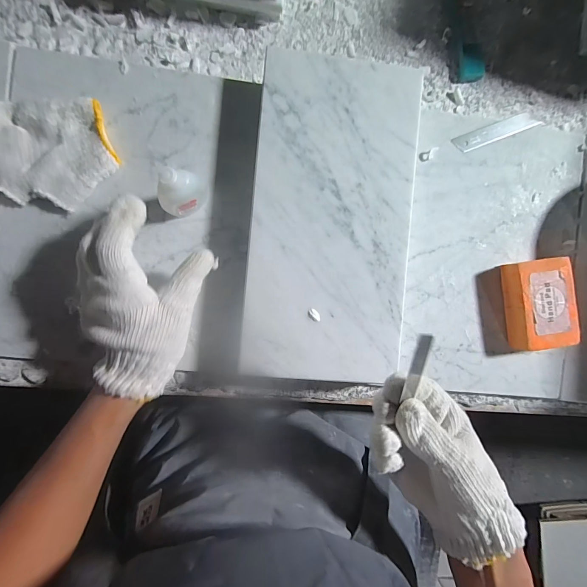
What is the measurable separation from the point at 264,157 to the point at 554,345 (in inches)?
13.67

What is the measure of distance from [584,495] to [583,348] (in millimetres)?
1412

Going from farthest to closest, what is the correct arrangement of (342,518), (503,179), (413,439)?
1. (503,179)
2. (342,518)
3. (413,439)

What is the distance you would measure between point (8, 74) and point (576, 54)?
62.5 centimetres

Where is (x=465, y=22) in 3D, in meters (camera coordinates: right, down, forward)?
(0.197, -0.310, 0.359)

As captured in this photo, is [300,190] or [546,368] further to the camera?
[546,368]

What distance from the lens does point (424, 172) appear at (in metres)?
0.344

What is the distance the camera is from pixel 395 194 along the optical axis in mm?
301

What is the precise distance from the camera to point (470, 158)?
0.347 m

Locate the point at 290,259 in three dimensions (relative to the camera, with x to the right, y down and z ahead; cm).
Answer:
(-0.3, -3.1, 29.2)

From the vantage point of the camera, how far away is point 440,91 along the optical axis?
0.357 meters

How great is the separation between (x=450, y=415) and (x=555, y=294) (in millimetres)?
189

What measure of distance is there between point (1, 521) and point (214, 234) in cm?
28.3

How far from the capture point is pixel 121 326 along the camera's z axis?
0.797 ft

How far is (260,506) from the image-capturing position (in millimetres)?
275

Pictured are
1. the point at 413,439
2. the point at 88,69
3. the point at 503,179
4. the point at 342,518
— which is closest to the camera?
the point at 413,439

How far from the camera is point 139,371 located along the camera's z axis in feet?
0.832

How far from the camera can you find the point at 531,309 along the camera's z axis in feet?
1.055

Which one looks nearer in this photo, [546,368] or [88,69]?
[88,69]

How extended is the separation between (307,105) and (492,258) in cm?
25.4

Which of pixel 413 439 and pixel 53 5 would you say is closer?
pixel 413 439

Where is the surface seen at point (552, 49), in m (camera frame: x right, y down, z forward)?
(0.307, -0.289, 0.372)

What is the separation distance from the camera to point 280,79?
0.958 ft
